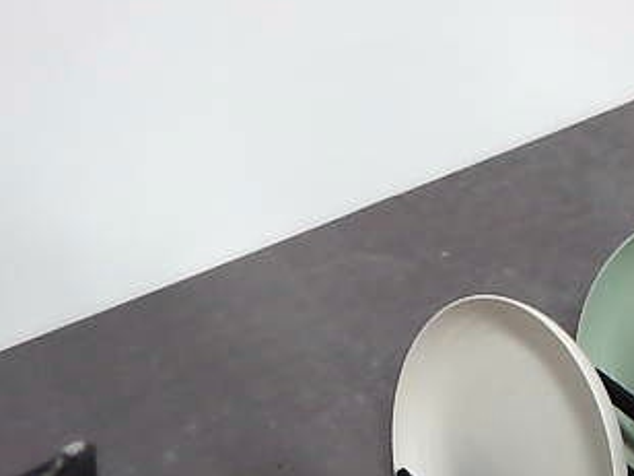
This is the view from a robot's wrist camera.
### depth of point (318, 345)
Use cm. Return JSON.
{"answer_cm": 81.9}

### depth of point (383, 386)
Use cm. Return JSON.
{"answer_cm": 76.0}

### depth of point (519, 396)
Use cm. Return JSON.
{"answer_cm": 54.3}

### depth of point (591, 396)
Use cm. Return JSON.
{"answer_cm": 47.0}

### depth of point (11, 151)
Use cm. Return JSON.
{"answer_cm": 82.4}

### depth of point (122, 73)
Use cm. Return JSON.
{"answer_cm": 83.5}

### Estimate how far from the lens point (169, 442) is. Use cm. Return JSON.
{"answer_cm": 75.0}

